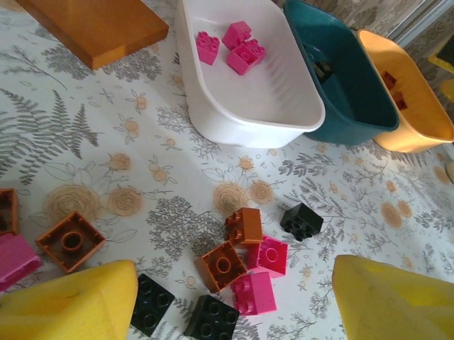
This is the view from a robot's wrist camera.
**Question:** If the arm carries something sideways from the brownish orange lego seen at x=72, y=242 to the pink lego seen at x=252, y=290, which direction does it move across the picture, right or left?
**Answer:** right

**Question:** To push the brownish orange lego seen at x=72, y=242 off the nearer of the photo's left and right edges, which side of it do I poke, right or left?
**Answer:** right

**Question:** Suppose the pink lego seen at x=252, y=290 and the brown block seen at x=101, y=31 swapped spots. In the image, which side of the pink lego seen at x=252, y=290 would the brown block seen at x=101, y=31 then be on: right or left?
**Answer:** right

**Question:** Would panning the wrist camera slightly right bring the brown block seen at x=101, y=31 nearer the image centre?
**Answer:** no

